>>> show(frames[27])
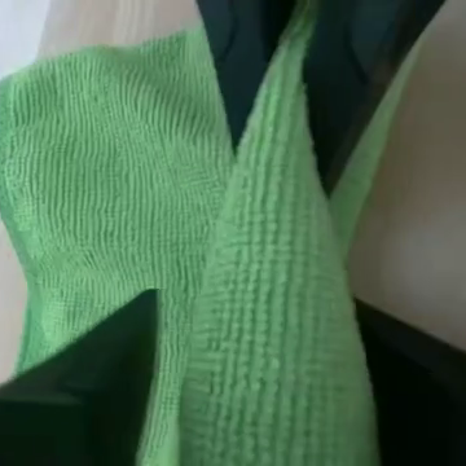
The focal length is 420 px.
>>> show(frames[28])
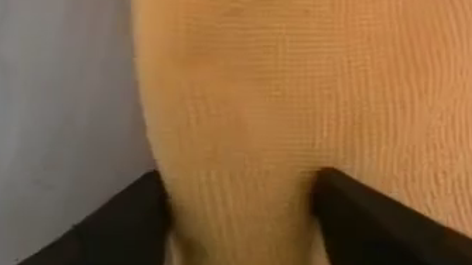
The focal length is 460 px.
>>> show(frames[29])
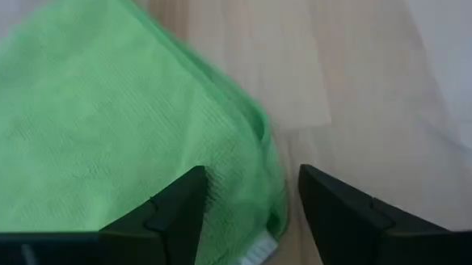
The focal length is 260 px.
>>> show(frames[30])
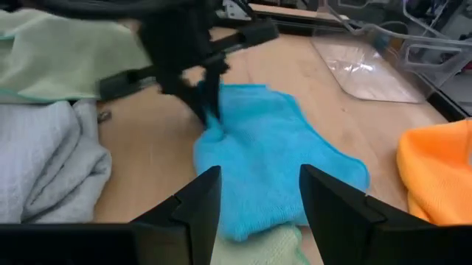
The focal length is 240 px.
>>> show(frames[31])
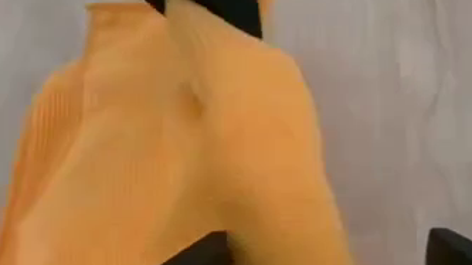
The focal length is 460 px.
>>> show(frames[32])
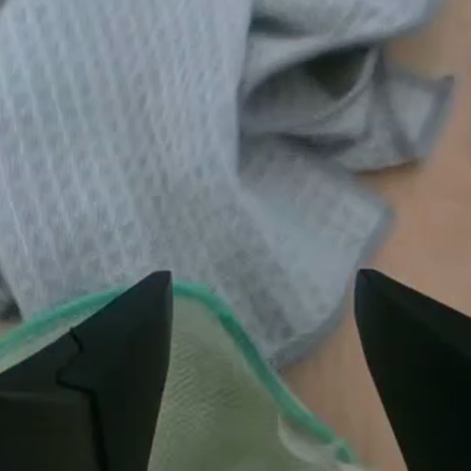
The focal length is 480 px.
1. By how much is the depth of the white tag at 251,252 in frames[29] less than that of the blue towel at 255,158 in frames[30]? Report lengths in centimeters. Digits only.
13.5
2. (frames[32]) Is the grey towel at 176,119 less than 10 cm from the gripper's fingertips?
yes
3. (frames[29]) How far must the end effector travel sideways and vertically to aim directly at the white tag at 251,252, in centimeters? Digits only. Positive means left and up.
(0.1, -2.5)
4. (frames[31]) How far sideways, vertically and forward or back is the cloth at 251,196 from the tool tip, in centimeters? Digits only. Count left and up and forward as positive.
(1.8, 1.2, 0.4)
